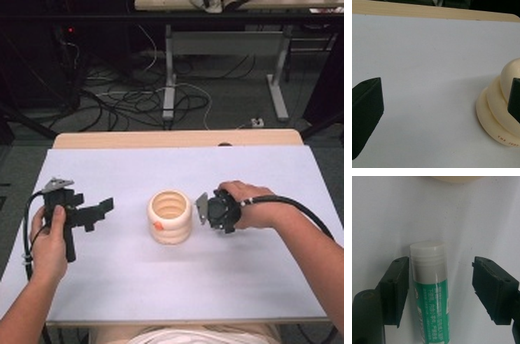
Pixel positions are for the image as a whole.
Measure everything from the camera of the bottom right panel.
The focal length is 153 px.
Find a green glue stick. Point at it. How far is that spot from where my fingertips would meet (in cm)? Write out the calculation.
Where the fingertips would meet: at (439, 268), depth ~ 11.2 cm
Green glue stick: at (430, 291), depth ~ 10.6 cm
Forward = object depth - fingertip depth = 10.6 - 11.2 = -0.6 cm
Right of the fingertips ~ -0.7 cm
Down from the fingertips ~ 1.6 cm
Straight-line distance = sqrt(forward**2 + right**2 + down**2) = sqrt((-0.6)**2 + (-0.7)**2 + 1.6**2) = 1.8 cm
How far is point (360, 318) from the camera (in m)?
0.05
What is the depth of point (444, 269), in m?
0.11
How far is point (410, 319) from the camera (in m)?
0.13
